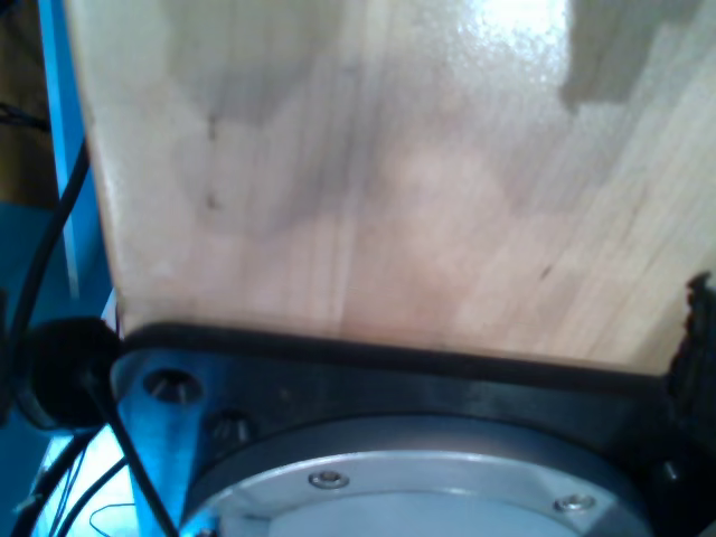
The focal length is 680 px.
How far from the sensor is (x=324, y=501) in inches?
5.80

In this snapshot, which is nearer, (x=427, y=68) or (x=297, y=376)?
(x=427, y=68)

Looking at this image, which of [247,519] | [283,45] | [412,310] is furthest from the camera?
[247,519]

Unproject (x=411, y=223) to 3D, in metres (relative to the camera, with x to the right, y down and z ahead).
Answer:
(0.010, -0.009, 0.116)

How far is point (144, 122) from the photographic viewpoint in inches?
4.09

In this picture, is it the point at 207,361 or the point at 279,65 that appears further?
the point at 207,361

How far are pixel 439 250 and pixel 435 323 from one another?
0.019m

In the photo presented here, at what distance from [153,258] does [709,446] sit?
0.345 ft

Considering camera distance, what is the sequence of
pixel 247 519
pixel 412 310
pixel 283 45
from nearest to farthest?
pixel 283 45 → pixel 412 310 → pixel 247 519

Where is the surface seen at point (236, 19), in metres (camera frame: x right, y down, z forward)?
(-0.016, -0.034, 0.092)

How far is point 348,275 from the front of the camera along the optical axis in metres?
0.125

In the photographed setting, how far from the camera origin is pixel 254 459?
143 millimetres

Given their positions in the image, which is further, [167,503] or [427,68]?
[167,503]

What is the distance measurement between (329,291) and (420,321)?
1.9 cm

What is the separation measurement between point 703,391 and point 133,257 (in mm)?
106

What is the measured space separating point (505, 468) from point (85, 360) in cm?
9.3

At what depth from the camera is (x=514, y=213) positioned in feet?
0.373

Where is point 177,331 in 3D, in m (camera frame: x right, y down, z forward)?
(-0.036, 0.012, 0.137)

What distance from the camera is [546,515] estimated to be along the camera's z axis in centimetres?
15.1

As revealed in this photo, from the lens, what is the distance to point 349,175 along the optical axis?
0.359ft

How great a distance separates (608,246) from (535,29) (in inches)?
1.70

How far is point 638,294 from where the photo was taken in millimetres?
126

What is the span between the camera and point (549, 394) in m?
0.142
